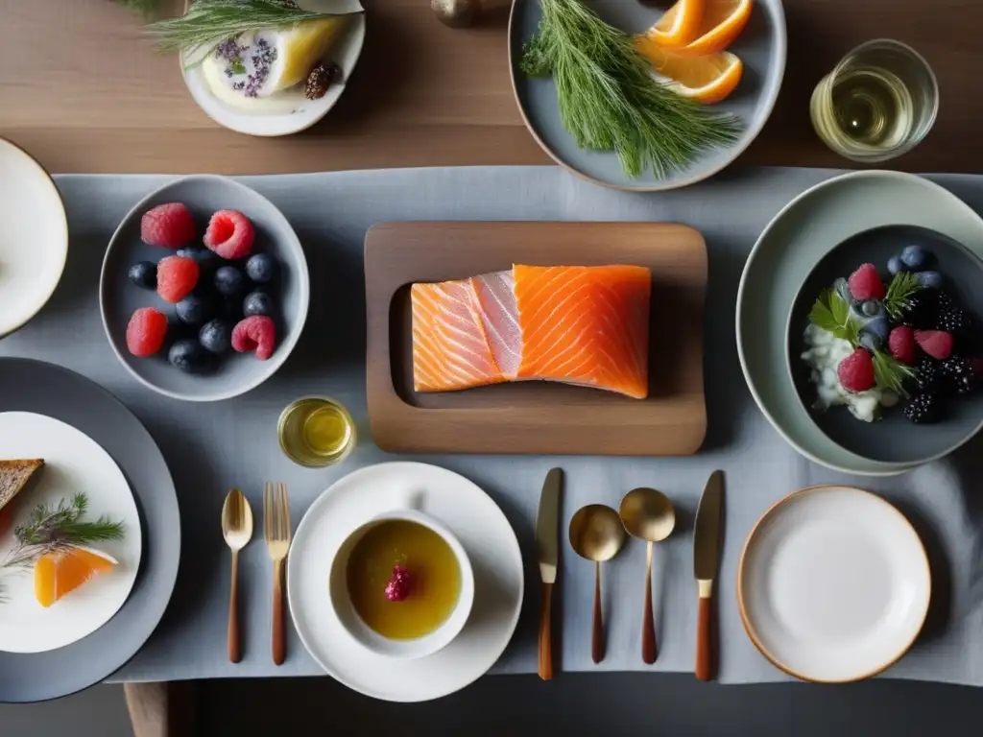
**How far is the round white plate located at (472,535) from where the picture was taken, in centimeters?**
85.8

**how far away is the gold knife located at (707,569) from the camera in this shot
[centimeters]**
86.2

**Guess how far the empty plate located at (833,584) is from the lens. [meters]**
0.850

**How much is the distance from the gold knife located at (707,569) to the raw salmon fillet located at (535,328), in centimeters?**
24.6

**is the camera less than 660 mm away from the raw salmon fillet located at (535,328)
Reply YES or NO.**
NO

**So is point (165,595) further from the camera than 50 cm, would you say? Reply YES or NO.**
YES

